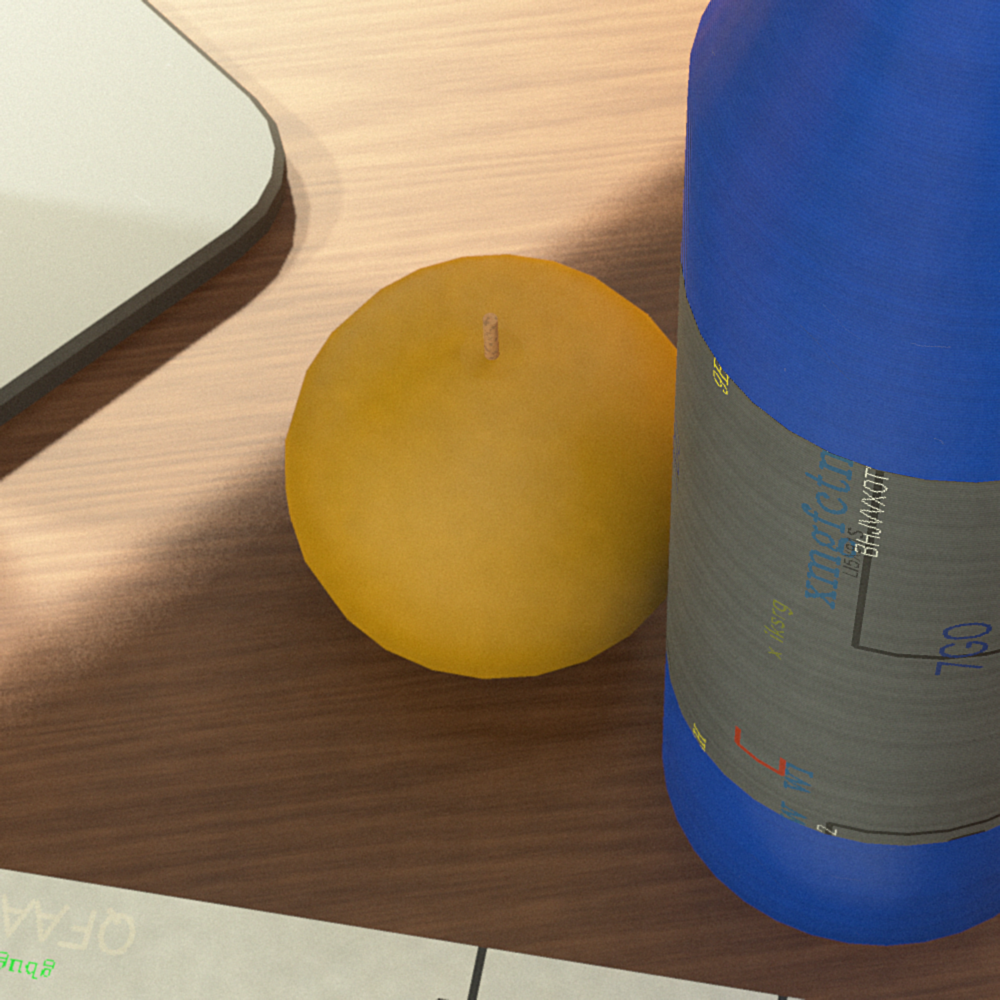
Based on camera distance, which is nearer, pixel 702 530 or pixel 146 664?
pixel 702 530

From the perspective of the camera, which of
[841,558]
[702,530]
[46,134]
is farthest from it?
[46,134]

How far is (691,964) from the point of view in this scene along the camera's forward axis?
53.3 centimetres

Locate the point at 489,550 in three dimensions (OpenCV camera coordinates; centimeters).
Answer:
(-0.2, 0.8, 51.2)

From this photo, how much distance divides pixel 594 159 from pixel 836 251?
0.837 ft

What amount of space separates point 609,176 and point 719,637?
0.577 ft

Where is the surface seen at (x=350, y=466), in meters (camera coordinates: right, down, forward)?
(-0.025, -0.006, 0.520)

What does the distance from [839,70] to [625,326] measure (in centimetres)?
16.4

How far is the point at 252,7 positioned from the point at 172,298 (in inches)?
3.18

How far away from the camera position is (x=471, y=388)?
51.5cm

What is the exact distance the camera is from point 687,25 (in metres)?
0.648

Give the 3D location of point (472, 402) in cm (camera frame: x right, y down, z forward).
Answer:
(-0.5, -1.6, 51.4)

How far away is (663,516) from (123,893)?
0.387 feet

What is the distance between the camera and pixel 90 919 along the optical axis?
540 millimetres

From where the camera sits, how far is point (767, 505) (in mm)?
432

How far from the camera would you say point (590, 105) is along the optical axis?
0.637m

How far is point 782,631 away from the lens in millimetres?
456

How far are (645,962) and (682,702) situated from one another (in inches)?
2.06

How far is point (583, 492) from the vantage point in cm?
51.3

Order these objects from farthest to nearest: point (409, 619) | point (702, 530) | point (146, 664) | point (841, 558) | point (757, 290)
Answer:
point (146, 664) > point (409, 619) > point (702, 530) > point (841, 558) > point (757, 290)

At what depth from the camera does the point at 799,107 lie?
1.227ft

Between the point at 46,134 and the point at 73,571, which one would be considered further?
the point at 46,134
